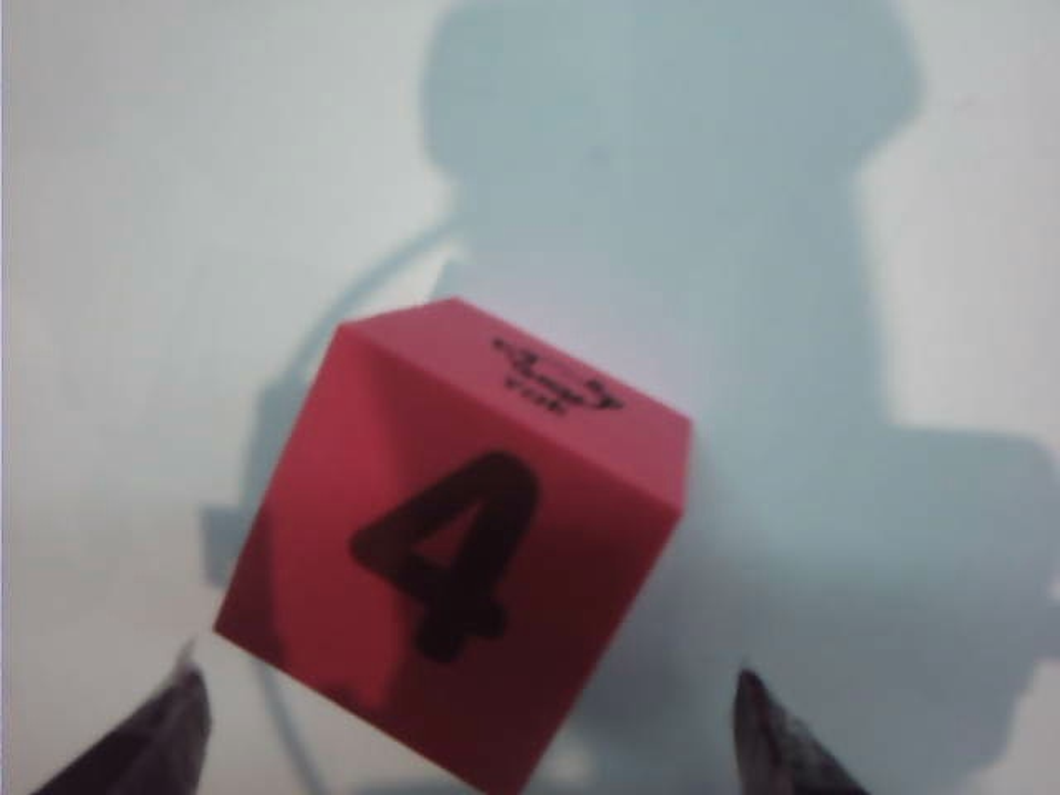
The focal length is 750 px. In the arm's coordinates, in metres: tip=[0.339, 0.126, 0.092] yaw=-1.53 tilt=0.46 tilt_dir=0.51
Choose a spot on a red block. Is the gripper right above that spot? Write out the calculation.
Red block: at (469, 512)
Going straight down, the gripper lands at: (483, 665)
Error right in the image ≈ -0.001 m
Error up in the image ≈ 0.021 m
Image right, in the arm's axes = (cos(yaw), sin(yaw)) = (cos(-1.53), sin(-1.53)) = (0.041, -0.999)
Image up, in the arm's axes = (-sin(yaw), cos(yaw)) = (0.999, 0.041)
Move = error right × image right + error up × image up = -0.001 × (0.041, -0.999) + 0.021 × (0.999, 0.041) = (0.021, 0.002) m
Target = tip + move = (0.339, 0.126) + (0.021, 0.002) = (0.360, 0.128) m
Length of the move = √(0.021² + 0.002²) = 0.021 m
Lined up (within 0.02 m)? 0.021 ≥ 0.02, so no
